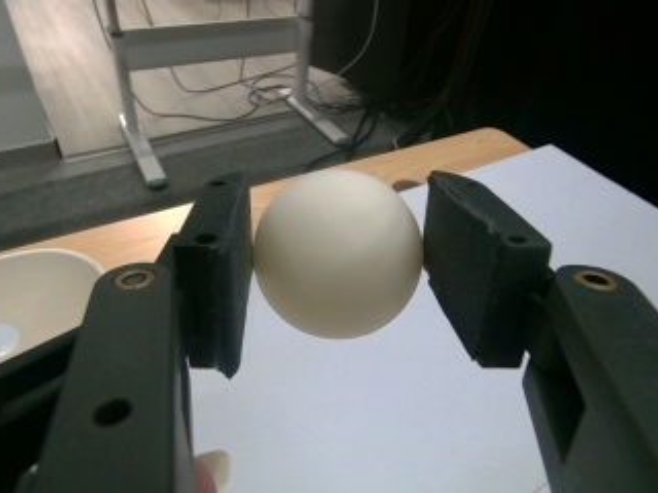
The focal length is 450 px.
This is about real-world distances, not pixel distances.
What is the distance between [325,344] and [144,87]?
2.224 meters

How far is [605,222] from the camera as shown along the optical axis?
0.540 metres

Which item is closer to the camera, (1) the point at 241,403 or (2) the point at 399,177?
(1) the point at 241,403

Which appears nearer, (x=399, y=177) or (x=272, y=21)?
(x=399, y=177)

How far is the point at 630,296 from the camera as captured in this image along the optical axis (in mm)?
74

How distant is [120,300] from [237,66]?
267.8 cm

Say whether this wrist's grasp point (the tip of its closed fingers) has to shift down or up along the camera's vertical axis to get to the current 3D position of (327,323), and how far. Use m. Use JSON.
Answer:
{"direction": "down", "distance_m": 0.023}

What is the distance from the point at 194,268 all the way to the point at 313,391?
0.270 m

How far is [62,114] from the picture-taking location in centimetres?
190.4

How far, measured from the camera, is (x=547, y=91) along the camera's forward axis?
143.7cm

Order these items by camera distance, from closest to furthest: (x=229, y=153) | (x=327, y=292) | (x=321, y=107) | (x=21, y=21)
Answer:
(x=327, y=292), (x=229, y=153), (x=321, y=107), (x=21, y=21)

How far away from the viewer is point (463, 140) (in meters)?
0.694

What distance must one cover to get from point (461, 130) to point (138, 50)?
1.233 m

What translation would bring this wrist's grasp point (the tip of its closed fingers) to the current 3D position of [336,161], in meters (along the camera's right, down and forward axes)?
(0.028, -0.352, 1.764)

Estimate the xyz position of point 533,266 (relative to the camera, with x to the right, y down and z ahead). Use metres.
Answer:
(0.037, 0.004, 0.082)

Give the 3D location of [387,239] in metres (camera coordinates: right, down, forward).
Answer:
(0.013, -0.002, 0.101)

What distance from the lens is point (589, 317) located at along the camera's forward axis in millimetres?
69

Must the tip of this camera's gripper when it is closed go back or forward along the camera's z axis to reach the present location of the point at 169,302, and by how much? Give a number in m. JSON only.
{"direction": "back", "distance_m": 0.038}

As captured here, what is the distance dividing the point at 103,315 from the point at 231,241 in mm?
26

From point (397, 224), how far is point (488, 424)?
27.8 cm

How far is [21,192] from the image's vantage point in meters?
1.490

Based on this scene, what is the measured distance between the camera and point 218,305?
8.1 centimetres

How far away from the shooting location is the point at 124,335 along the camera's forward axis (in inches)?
2.45

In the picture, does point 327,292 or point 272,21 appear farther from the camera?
point 272,21

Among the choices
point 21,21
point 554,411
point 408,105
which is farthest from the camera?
point 21,21

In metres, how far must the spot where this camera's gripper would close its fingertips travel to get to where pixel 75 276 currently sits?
0.154

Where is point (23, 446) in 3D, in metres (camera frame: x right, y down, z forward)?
(-0.045, 0.029, 0.063)
